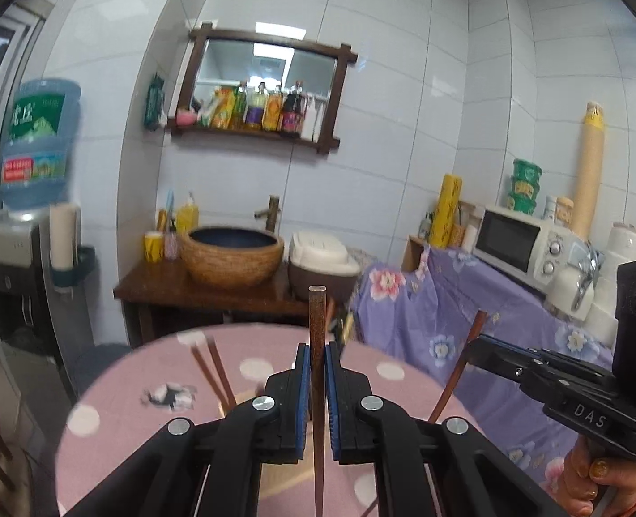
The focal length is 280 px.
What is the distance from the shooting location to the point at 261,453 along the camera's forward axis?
0.059 m

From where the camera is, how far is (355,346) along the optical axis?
685 millimetres

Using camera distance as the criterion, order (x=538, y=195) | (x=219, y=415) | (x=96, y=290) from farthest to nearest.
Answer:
(x=538, y=195)
(x=96, y=290)
(x=219, y=415)

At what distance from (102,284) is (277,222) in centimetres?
79.8

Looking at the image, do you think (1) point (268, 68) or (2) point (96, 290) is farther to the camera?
(1) point (268, 68)

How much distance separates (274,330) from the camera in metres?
0.695

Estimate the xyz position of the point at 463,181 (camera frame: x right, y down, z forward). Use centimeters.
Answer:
(77.2, -42.7, 128.1)

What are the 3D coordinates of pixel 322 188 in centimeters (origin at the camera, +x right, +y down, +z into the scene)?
(2.1, -32.5, 125.2)

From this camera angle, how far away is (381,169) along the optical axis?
1.284m

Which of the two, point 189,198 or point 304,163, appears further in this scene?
point 304,163

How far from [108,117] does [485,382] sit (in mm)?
1503

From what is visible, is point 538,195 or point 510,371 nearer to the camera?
point 510,371

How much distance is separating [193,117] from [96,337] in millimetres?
962

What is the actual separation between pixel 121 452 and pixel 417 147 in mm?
1578

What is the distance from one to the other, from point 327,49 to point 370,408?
137.2 cm

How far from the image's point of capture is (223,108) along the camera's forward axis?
37.61 inches

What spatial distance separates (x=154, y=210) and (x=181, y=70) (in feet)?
2.162

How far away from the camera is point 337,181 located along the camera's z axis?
1255mm

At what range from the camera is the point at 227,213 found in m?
1.176

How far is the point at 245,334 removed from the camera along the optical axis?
2.119ft

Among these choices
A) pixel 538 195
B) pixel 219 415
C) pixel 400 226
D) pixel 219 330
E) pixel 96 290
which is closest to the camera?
pixel 219 415

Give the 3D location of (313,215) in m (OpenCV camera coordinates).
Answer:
(-0.019, -0.200, 1.281)

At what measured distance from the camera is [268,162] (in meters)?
1.154
